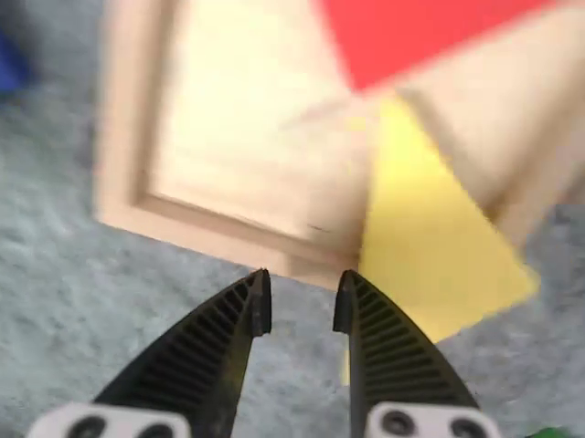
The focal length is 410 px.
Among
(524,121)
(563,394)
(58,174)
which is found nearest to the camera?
(524,121)

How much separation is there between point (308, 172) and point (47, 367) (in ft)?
0.520

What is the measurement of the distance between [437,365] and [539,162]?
2.63 inches

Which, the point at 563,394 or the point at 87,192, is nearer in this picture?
the point at 87,192

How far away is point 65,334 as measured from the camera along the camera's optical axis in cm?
17.8

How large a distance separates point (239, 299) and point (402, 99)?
0.069 meters

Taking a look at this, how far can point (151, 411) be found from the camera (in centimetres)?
7.4

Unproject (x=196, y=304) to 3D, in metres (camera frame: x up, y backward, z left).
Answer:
(-0.035, -0.160, 0.035)

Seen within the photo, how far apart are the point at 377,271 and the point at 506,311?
0.170ft

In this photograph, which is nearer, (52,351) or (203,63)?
(203,63)

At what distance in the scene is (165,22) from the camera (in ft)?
0.351

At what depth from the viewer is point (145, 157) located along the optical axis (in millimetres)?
128

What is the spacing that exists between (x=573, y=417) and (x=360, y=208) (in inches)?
5.46

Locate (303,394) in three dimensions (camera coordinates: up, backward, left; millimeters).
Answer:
(-81, -186, -7)

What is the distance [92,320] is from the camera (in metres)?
0.172

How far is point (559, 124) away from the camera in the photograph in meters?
0.110

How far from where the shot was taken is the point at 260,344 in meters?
0.172

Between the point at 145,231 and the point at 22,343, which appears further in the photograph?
the point at 22,343

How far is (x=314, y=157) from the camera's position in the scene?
123mm

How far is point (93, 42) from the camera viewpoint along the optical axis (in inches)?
4.48

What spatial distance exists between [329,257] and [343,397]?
8.1cm

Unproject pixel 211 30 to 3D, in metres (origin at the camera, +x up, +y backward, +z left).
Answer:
(0.048, -0.108, 0.020)

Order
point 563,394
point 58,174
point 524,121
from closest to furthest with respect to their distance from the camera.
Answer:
point 524,121 < point 58,174 < point 563,394
